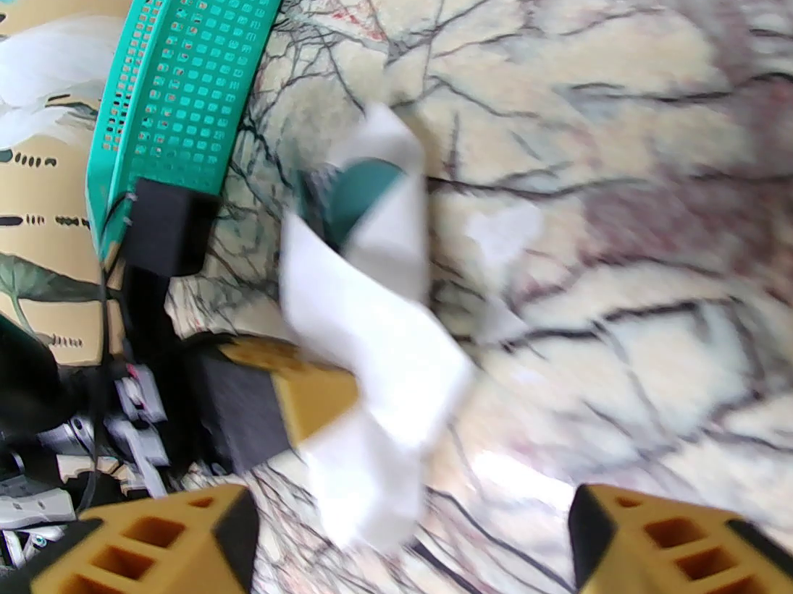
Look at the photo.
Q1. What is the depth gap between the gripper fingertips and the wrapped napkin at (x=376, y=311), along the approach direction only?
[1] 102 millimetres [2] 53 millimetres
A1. 1

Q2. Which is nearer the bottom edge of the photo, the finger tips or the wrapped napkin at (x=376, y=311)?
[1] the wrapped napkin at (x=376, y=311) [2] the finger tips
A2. 2

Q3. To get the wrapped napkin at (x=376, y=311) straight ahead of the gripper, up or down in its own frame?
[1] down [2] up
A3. 1

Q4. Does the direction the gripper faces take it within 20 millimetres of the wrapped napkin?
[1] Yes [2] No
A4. 2

